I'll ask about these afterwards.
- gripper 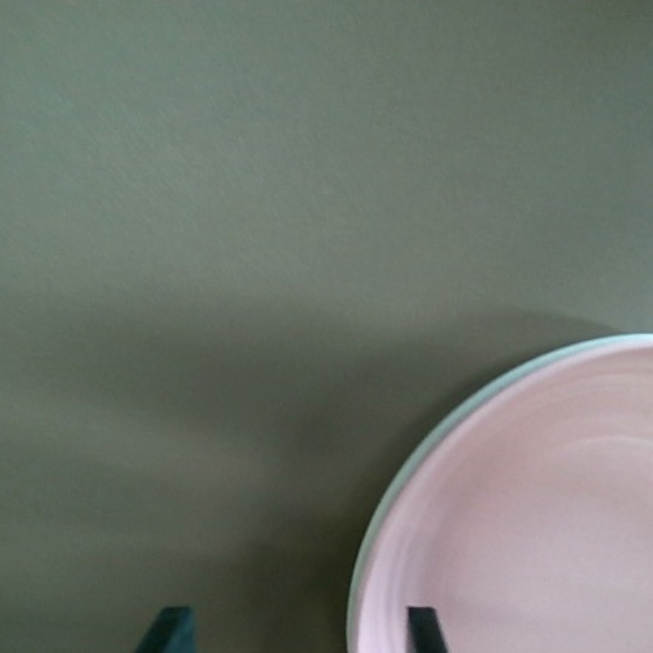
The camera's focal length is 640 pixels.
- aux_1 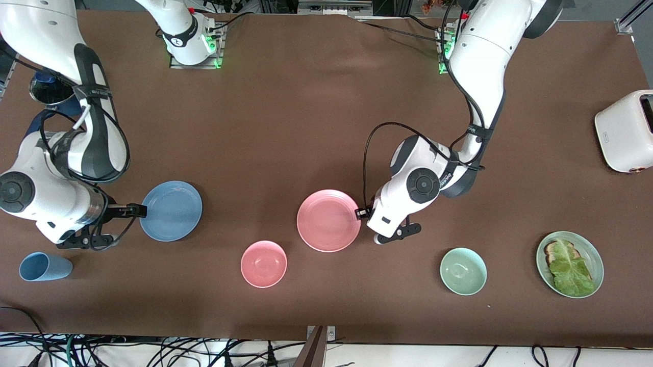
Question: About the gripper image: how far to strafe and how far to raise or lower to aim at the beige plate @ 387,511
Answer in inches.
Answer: Roughly 1.1in to the right and 0.8in up.

